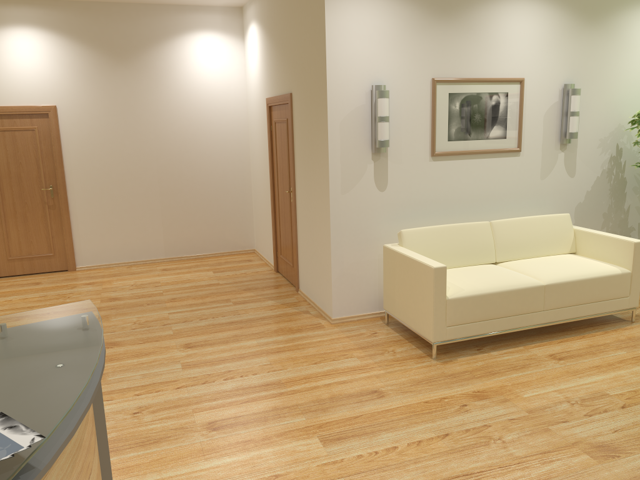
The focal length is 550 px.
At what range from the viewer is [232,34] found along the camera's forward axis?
7.41 meters

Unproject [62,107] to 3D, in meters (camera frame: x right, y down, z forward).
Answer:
(-3.21, -1.64, 6.90)

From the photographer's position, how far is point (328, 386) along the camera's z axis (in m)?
3.90

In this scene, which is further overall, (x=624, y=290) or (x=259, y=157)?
(x=259, y=157)

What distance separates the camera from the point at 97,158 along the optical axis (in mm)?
7138

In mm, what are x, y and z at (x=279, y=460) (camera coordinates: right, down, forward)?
(-226, 1216, 3058)

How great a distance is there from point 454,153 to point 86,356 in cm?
416

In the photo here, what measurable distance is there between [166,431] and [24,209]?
4808mm

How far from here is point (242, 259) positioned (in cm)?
764

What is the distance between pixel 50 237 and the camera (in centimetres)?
713

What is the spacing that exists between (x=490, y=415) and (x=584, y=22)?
13.3 ft

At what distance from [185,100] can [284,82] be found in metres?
2.06

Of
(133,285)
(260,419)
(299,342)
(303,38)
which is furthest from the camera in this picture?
(133,285)

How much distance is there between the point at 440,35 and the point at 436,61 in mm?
221

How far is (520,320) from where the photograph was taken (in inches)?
177

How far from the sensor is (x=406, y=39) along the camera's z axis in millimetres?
4834

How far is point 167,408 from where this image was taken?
12.0 feet

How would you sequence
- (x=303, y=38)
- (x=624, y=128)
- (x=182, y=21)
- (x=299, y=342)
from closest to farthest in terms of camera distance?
(x=299, y=342), (x=303, y=38), (x=624, y=128), (x=182, y=21)

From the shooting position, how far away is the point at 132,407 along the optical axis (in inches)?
145

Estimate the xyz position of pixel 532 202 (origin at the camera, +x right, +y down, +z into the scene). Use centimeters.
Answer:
(215, -38, 561)

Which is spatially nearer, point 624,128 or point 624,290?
point 624,290

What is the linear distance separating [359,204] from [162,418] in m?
2.46

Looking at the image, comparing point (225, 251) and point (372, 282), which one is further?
point (225, 251)
